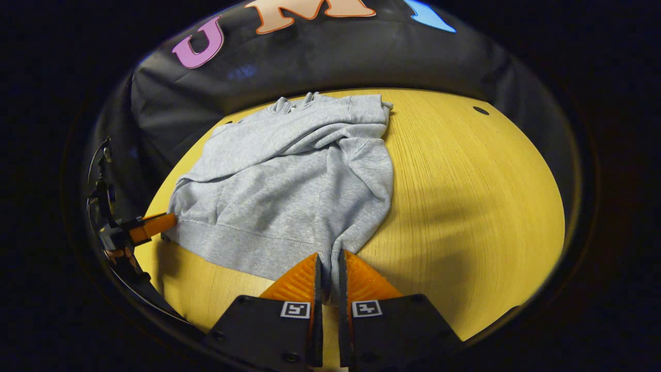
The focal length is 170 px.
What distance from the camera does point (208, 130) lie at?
0.540 meters

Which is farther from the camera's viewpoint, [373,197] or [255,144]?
[255,144]

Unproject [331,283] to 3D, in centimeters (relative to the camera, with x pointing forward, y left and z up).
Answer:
(11.2, 0.0, -8.4)

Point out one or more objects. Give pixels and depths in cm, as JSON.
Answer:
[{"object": "hoodie", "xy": [289, 175], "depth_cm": 19.9}]

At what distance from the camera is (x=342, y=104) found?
0.842 ft

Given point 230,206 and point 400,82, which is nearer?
point 230,206

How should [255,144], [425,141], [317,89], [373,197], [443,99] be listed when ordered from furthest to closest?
[317,89], [443,99], [255,144], [425,141], [373,197]

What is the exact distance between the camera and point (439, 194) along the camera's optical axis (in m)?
0.159

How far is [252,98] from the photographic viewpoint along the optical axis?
498mm

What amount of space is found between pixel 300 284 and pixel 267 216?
0.103 metres

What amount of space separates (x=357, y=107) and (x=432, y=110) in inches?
7.93

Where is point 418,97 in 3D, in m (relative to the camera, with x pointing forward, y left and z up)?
(0.340, -0.236, 0.285)

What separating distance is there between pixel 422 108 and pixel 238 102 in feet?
2.128

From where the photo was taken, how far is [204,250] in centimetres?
15.6

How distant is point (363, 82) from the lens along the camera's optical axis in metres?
0.419

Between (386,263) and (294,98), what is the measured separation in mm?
578

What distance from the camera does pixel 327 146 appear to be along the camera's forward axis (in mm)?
225

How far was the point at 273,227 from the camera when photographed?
6.59 inches
